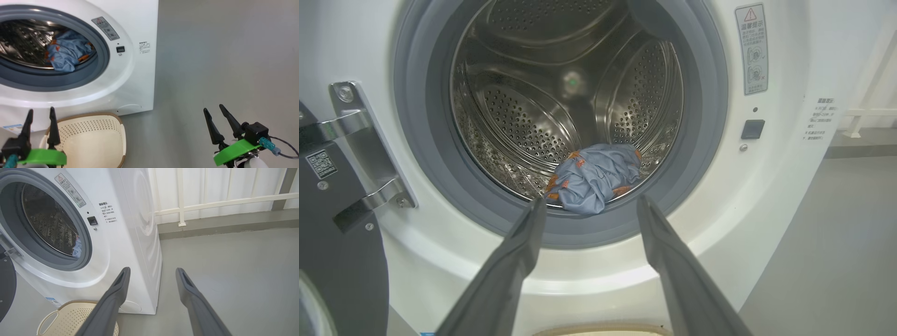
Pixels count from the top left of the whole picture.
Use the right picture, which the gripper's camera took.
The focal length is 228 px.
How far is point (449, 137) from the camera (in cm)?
25.3
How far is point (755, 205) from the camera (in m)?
0.281
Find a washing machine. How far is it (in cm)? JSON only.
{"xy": [781, 196], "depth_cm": 27.7}
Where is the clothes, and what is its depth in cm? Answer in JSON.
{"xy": [595, 177], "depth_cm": 36.1}
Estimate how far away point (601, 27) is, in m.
0.450
